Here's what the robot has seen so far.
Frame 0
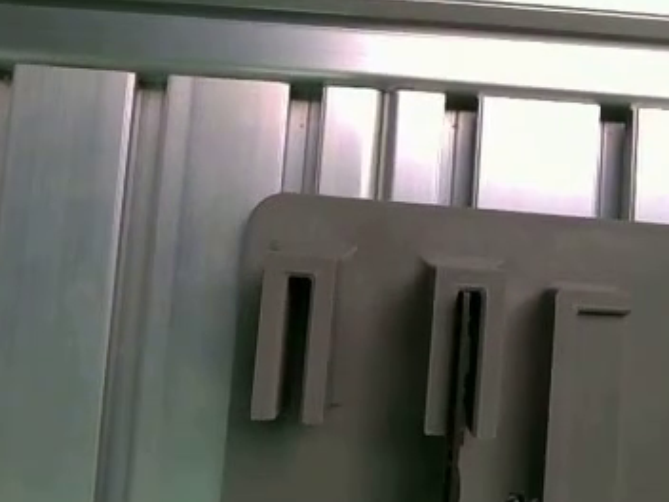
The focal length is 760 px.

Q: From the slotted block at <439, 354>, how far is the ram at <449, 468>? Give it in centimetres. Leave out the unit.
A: 2.6
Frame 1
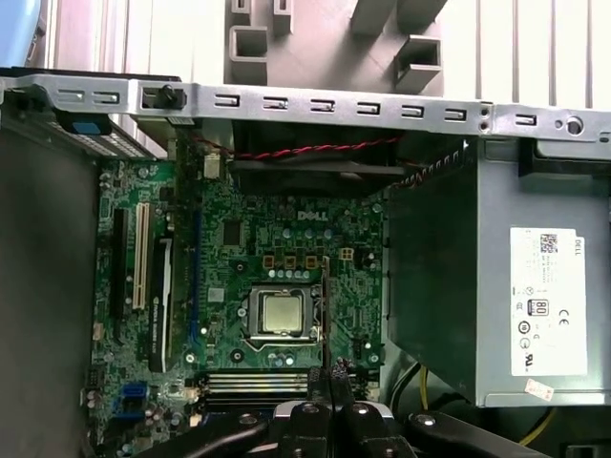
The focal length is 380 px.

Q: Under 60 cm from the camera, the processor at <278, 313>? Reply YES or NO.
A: YES
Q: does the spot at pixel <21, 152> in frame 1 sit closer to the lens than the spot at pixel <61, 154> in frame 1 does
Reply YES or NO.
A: YES
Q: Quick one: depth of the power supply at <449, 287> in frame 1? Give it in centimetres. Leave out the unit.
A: 22.7
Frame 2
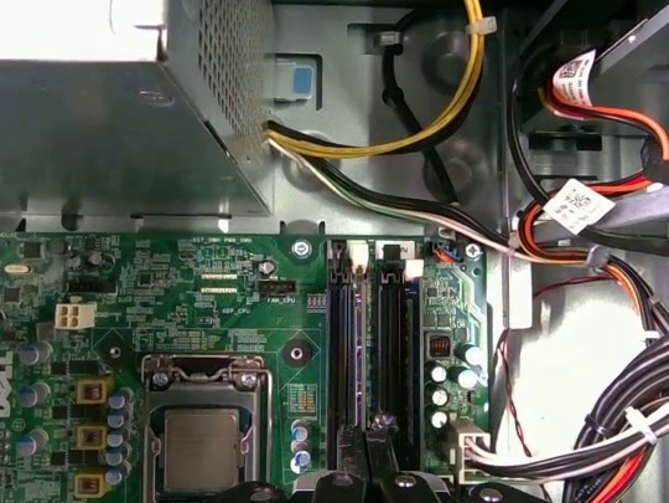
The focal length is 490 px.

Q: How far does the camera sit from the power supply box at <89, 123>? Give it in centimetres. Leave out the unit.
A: 9.4
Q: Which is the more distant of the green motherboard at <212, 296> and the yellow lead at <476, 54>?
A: green motherboard
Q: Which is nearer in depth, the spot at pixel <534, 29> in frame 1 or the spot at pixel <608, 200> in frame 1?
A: spot at pixel <608, 200> in frame 1
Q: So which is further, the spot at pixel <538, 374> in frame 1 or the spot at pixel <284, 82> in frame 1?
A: spot at pixel <284, 82> in frame 1
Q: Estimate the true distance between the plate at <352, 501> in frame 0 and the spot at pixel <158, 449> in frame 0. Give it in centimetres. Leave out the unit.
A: 4.9
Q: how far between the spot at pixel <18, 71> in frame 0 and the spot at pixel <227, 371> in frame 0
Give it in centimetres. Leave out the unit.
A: 9.2
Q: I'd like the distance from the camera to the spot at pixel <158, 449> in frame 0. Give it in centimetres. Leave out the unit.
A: 18.9
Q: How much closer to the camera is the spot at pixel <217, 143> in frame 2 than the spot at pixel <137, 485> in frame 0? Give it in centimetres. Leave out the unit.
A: 8.1
